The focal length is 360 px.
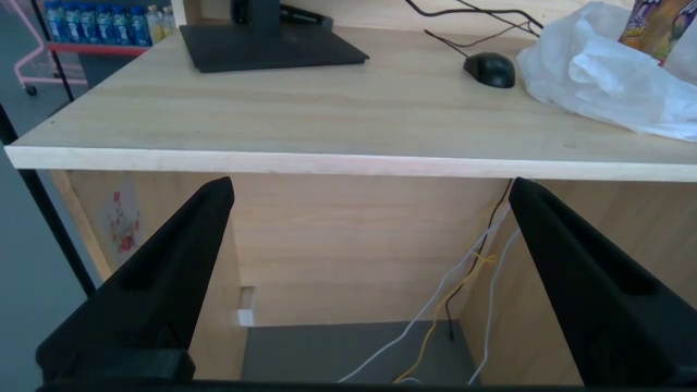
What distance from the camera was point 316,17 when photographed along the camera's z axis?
587 millimetres

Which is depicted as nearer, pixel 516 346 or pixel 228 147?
pixel 228 147

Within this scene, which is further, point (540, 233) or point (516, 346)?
point (516, 346)

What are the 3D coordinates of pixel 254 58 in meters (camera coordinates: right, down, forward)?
(-0.115, -0.183, 0.441)

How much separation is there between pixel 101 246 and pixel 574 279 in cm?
36.1

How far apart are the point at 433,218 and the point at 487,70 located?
1.829ft

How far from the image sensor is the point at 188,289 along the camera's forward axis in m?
0.093

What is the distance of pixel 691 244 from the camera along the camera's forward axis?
1.764 ft

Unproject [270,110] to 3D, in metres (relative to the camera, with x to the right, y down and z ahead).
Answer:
(-0.076, -0.094, 0.354)

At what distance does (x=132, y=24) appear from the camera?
1.425 meters

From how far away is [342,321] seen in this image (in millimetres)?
1235

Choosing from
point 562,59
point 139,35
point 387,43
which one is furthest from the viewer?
point 139,35

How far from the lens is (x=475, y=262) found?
43.03 inches

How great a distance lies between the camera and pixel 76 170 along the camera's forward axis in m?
0.286

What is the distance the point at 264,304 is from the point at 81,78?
58.22 inches

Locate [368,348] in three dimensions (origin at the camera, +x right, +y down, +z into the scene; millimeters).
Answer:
(72, 471, 1156)

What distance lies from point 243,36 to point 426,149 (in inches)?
13.29

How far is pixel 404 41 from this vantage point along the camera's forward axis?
1.946ft

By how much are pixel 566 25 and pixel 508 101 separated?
0.333 feet

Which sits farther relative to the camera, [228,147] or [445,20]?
[445,20]

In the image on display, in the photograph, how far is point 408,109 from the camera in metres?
0.382

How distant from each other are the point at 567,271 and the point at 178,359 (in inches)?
3.88

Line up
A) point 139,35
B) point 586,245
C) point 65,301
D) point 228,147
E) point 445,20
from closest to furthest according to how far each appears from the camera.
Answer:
point 586,245 < point 228,147 < point 445,20 < point 65,301 < point 139,35
